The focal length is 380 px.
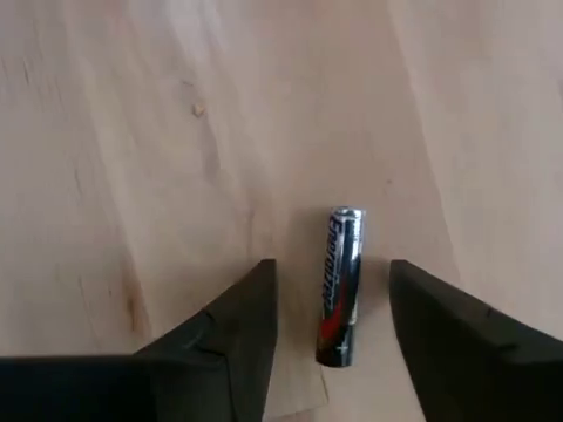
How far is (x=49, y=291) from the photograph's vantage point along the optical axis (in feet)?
0.335

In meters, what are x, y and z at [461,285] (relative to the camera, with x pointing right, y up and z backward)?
(0.049, -0.020, -0.101)

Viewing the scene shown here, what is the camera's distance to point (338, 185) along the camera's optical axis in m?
0.100

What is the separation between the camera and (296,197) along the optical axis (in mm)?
100

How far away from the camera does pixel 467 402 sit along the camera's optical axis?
63 mm

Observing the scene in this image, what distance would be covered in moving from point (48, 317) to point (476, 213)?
0.383 ft

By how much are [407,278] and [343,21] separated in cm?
6.7

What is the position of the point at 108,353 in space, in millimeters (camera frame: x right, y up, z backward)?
(-46, -38, -103)

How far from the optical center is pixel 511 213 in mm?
100

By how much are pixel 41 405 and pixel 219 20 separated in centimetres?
9.2

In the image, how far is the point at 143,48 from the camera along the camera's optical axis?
9.9cm

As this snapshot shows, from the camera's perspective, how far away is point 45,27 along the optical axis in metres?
0.099

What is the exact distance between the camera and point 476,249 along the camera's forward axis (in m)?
0.100

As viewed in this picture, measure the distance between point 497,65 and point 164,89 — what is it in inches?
3.46

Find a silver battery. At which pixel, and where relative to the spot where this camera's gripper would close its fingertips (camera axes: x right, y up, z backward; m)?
[338, 287], offset (-0.003, 0.000, 0.015)
